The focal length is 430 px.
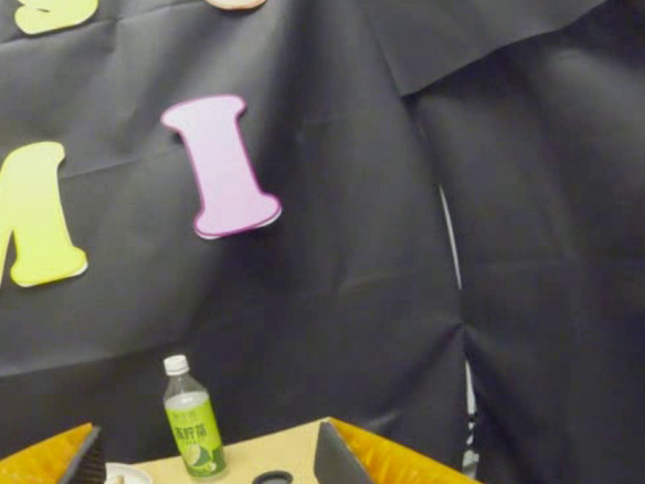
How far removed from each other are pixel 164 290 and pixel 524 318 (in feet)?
2.204

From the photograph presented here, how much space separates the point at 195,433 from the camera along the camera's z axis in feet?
1.531

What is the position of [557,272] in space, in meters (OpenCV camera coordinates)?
(0.424, 0.050, 0.663)

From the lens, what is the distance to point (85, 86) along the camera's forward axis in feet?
2.225

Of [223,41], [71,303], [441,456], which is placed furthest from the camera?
[441,456]

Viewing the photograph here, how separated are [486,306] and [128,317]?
69.3 centimetres

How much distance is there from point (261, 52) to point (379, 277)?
1.853ft

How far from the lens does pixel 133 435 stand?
645 mm

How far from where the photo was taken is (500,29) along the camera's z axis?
0.612 meters

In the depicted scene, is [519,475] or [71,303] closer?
[71,303]

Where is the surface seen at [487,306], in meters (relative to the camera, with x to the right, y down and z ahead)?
(0.347, 0.140, 0.818)

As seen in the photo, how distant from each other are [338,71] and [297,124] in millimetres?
174

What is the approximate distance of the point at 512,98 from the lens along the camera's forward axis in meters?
0.663

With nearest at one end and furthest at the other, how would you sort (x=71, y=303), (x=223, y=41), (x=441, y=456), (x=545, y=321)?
(x=71, y=303), (x=545, y=321), (x=223, y=41), (x=441, y=456)

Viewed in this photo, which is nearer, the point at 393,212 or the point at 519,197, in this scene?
the point at 519,197

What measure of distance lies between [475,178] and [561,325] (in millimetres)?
347

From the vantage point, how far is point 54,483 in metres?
0.082

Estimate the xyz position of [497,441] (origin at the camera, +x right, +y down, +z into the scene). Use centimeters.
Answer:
(44.7, 49.5, 82.7)

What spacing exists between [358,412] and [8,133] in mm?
948

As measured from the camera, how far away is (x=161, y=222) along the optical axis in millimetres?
698

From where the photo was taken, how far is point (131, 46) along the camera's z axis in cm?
71.5

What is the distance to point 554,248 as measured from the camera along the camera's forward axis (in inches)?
26.16

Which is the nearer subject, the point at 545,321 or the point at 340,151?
the point at 545,321
